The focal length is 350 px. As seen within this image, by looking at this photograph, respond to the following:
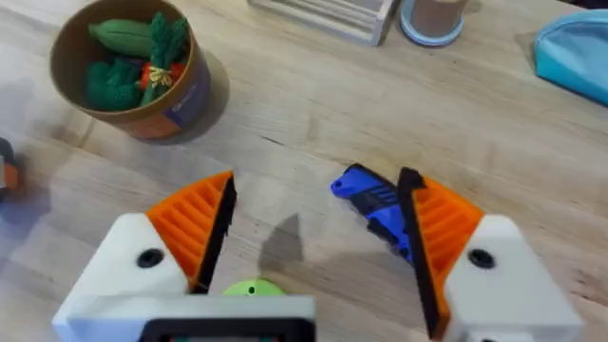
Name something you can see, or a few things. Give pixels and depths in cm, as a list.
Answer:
- screwdriver (373, 203): 34.1 cm
- blue cloth (575, 52): 38.9 cm
- bucket (185, 100): 35.1 cm

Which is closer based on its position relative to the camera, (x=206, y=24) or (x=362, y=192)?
(x=362, y=192)

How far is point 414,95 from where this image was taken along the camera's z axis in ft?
1.385

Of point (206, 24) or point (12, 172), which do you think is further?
point (206, 24)

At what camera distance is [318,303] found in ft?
1.171

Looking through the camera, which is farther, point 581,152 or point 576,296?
point 581,152

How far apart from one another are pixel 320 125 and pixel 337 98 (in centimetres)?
4.2

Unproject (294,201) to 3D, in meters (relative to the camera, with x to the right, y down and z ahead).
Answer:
(-0.016, 0.040, 0.388)

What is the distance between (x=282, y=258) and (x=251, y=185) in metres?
0.089

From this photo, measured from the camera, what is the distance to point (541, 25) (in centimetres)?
44.7

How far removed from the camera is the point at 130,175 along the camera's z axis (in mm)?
401

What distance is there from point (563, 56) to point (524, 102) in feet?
0.202

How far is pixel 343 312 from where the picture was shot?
13.98 inches

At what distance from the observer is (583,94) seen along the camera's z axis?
413mm

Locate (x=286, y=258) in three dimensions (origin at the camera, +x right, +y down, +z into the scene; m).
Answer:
(-0.023, 0.099, 0.371)

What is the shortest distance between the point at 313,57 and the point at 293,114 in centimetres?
8.2

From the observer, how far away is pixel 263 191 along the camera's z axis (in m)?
0.392

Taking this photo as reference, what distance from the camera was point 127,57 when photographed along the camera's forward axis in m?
0.373
